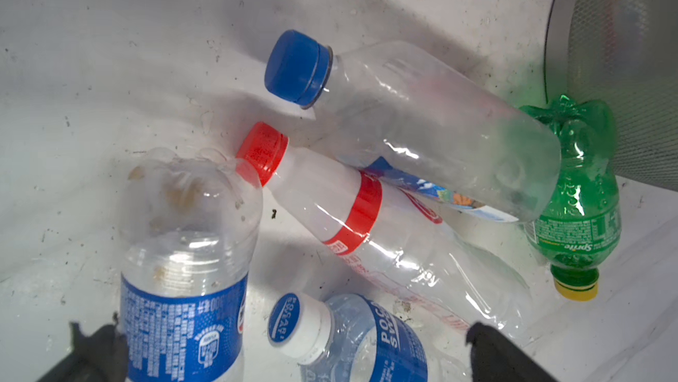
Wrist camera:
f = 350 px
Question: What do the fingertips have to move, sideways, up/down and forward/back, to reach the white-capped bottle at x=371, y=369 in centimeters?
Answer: right: 4 cm / down: 10 cm / forward: 5 cm

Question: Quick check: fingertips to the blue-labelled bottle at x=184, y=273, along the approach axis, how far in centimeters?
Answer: 4 cm

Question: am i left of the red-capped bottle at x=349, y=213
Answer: yes

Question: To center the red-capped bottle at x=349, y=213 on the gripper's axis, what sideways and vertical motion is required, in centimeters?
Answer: right: 2 cm / down: 2 cm

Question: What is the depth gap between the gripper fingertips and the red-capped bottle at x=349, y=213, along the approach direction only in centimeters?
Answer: 9 cm

